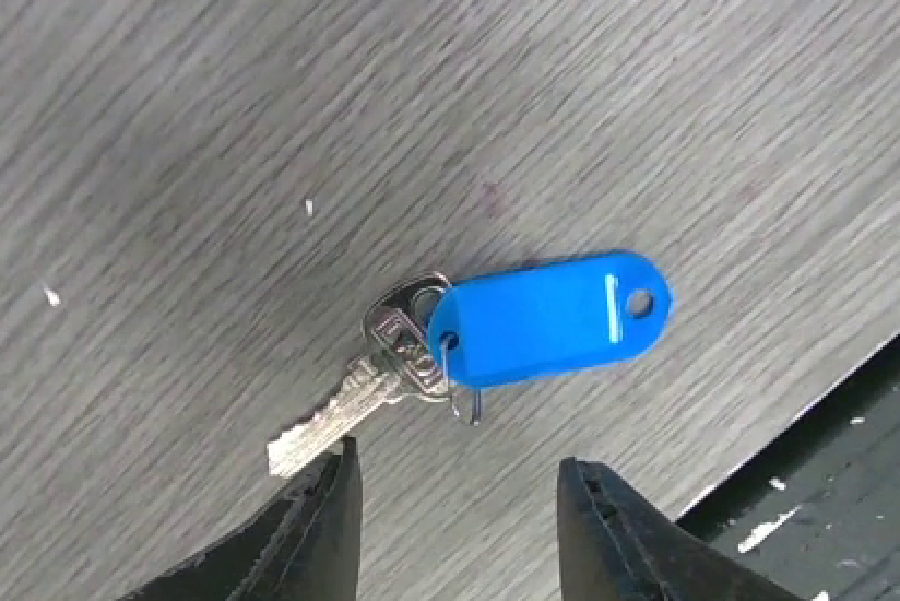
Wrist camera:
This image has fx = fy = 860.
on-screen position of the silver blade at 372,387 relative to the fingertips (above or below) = above
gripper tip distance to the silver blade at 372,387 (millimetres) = 32
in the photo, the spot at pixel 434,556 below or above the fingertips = below
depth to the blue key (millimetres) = 167
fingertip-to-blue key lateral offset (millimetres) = right by 23
